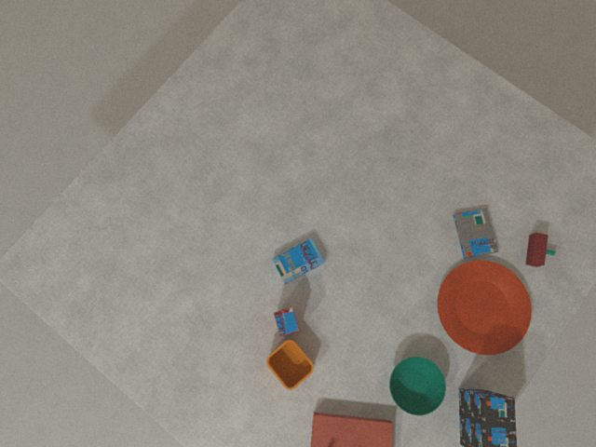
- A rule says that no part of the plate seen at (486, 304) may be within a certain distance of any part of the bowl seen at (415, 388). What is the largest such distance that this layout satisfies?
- Approx. 0.067 m.
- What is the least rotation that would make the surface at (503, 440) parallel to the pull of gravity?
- Approx. 90°.
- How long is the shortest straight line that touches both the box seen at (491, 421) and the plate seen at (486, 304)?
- Approx. 0.063 m.
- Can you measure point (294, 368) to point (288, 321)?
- Approx. 0.115 m.
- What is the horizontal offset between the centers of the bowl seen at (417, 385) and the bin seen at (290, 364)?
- Approx. 0.231 m.
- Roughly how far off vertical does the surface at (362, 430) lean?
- Approx. 90°.
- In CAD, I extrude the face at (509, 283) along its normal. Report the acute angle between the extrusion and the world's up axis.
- Approx. 14°.
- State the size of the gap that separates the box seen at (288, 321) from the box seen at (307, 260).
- Approx. 0.051 m.
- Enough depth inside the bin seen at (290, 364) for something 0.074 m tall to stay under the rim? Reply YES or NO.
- NO.
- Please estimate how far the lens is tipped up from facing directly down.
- Approx. 13°.
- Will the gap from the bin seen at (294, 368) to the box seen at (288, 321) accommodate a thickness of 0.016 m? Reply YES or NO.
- NO.
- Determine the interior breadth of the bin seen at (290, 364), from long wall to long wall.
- Approx. 0.058 m.
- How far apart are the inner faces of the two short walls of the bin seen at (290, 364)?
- Approx. 0.067 m.
